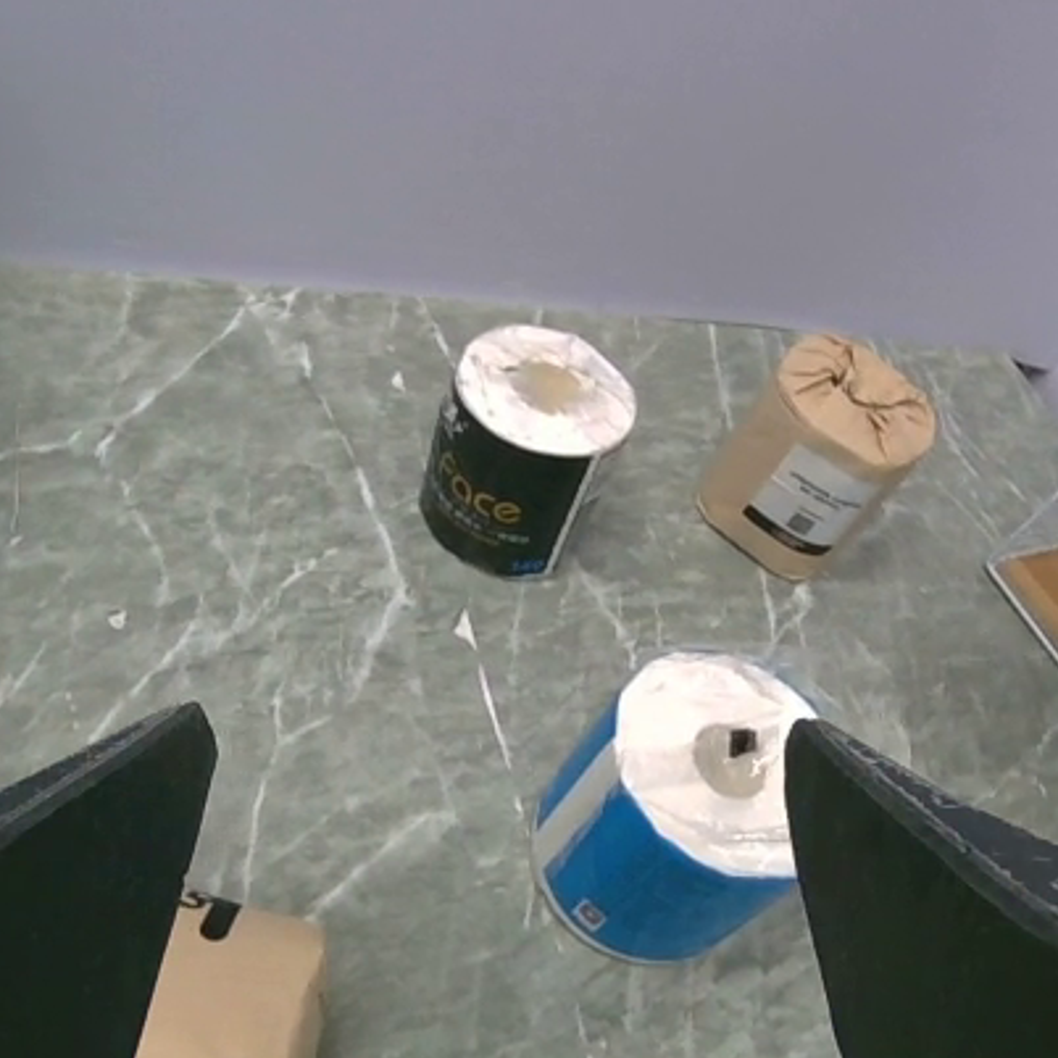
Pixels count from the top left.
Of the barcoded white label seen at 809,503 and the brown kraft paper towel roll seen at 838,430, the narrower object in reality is the barcoded white label.
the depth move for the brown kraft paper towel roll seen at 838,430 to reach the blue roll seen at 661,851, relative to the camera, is closer
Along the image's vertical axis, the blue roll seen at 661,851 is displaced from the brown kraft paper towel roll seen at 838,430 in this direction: down.
